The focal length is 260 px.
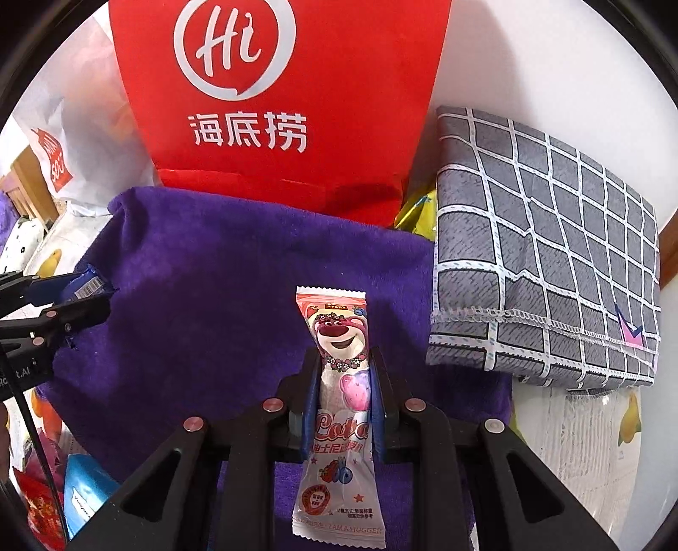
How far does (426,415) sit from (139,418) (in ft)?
0.575

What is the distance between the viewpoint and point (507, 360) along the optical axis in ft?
0.362

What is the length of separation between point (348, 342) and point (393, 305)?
0.067 metres

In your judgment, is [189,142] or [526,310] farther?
[189,142]

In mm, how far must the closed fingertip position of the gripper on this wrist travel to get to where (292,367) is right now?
39

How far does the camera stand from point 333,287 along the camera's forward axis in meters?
0.177

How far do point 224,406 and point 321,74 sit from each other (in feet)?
0.630

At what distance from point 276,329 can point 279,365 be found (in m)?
0.024

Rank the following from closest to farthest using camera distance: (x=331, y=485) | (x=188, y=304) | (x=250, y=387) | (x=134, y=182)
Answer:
(x=331, y=485) < (x=250, y=387) < (x=188, y=304) < (x=134, y=182)

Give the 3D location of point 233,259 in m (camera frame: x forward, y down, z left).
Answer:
(0.185, -0.022, 0.084)

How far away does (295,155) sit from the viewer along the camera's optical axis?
148 mm

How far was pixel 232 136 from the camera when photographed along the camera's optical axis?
0.466 ft

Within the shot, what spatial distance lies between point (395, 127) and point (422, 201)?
7.0 centimetres

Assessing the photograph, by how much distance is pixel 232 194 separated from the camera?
18.5 cm

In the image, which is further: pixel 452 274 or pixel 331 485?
pixel 452 274

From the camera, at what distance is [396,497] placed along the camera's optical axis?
11.0cm

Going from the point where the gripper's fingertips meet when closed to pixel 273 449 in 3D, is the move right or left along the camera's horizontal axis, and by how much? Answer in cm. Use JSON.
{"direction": "left", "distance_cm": 2.1}

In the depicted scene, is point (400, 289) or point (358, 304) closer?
point (358, 304)

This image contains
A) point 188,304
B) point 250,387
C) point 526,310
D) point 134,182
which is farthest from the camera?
point 134,182

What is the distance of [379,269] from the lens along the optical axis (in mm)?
174

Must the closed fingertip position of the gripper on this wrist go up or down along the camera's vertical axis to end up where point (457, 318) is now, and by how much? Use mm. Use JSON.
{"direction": "up", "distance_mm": 21}

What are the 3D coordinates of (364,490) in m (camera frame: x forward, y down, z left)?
(0.074, 0.073, -0.007)

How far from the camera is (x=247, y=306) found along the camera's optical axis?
0.168 m

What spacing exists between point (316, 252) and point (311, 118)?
0.091 meters

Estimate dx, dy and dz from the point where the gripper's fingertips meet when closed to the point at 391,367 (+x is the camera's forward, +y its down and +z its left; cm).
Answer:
(2.2, 1.1, -2.7)

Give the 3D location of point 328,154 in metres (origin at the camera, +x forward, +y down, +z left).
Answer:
(0.144, -0.081, 0.010)

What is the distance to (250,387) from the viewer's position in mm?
141
